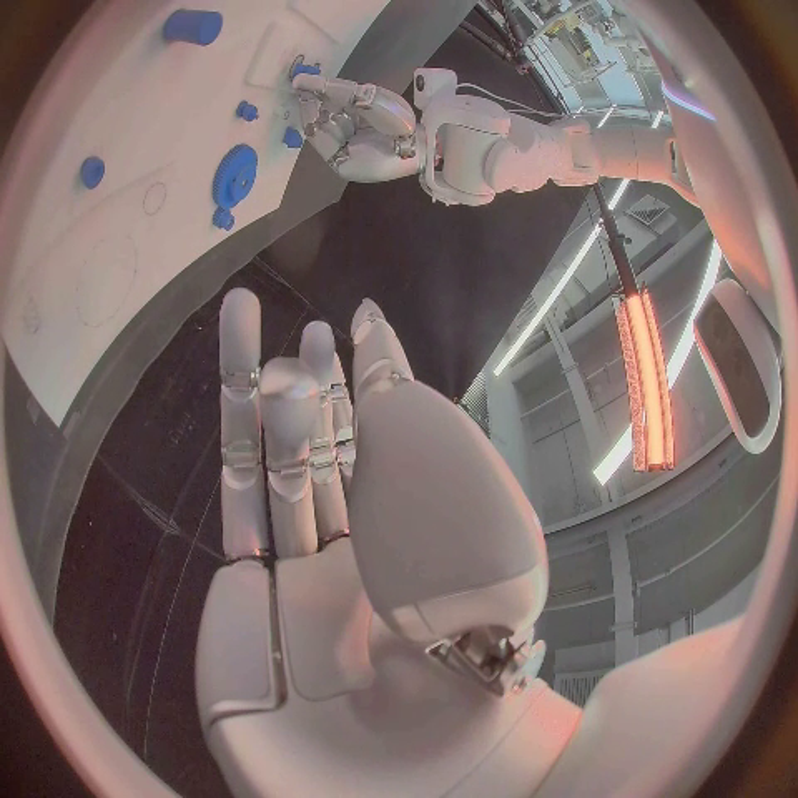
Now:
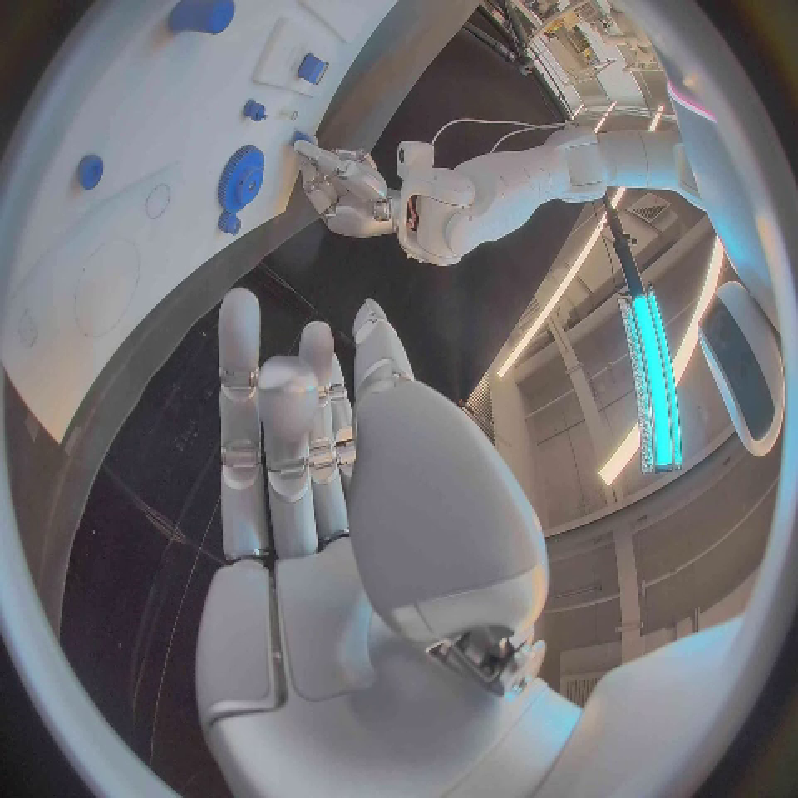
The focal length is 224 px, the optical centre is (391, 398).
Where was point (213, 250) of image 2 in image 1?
[208, 244]
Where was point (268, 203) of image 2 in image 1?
[262, 199]
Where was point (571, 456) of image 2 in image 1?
[566, 455]
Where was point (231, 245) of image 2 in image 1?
[226, 240]
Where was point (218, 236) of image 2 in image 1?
[212, 232]
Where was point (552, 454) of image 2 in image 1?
[548, 453]
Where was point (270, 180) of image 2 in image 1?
[263, 177]
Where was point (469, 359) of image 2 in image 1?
[464, 357]
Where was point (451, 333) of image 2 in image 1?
[446, 330]
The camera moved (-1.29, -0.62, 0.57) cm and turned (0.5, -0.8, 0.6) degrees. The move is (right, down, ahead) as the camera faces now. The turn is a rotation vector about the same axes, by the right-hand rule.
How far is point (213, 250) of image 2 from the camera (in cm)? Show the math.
In image 1: (208, 244)
Lens distortion: too large to triangulate
Depth ~ 19.2 cm
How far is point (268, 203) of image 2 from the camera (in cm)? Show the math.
In image 1: (262, 199)
Lens distortion: too large to triangulate
Depth ~ 25.0 cm
